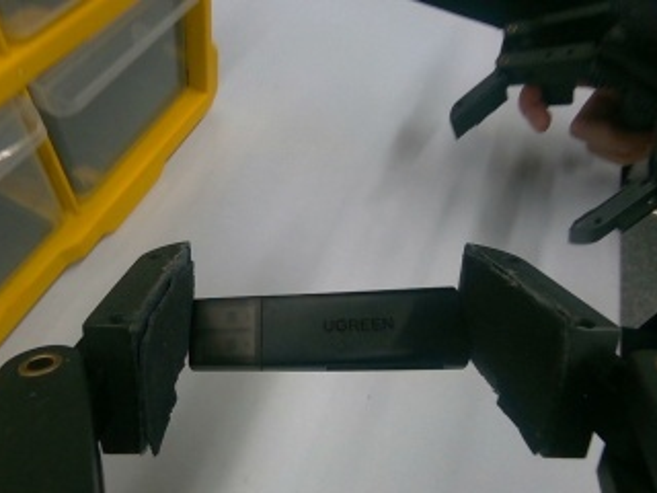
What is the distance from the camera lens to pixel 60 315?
222mm

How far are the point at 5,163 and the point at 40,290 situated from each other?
78 mm

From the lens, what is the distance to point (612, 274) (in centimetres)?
31.4

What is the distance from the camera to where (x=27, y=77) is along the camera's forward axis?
157 mm

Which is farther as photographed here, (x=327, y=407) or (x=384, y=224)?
(x=384, y=224)

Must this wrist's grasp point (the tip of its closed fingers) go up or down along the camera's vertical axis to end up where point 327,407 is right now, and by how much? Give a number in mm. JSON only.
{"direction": "down", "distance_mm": 75}

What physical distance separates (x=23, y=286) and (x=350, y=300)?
18.5 cm

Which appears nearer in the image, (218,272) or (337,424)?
(337,424)

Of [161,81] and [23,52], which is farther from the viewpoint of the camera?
[161,81]

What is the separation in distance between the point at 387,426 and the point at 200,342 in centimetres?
16.8

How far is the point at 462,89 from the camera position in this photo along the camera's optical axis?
1.284 ft

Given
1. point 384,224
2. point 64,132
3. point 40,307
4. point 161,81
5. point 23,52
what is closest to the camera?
point 23,52

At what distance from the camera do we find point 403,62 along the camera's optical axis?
0.397m

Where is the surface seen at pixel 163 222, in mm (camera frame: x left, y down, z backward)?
(102, -15, -266)

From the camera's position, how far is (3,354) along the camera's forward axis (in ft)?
0.672

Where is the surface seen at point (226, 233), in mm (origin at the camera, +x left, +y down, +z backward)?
(63, -8, -271)

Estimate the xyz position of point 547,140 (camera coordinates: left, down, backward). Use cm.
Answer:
(-17.5, -8.5, -37.5)

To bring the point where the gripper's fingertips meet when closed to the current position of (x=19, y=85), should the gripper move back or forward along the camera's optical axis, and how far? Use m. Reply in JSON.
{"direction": "forward", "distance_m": 0.041}

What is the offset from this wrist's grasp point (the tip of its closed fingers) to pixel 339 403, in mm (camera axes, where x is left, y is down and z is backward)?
(-6, 74, -117)

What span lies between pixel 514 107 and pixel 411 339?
0.356m

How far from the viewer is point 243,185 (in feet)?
0.961

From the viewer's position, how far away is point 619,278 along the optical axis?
1.027 feet

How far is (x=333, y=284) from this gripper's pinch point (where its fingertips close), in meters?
0.154

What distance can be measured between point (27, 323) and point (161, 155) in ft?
0.400

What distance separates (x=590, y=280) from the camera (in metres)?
0.307

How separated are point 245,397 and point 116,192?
0.133 m

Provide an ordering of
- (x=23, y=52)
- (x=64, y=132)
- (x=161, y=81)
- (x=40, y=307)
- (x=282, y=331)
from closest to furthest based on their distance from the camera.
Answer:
(x=282, y=331) → (x=23, y=52) → (x=64, y=132) → (x=40, y=307) → (x=161, y=81)
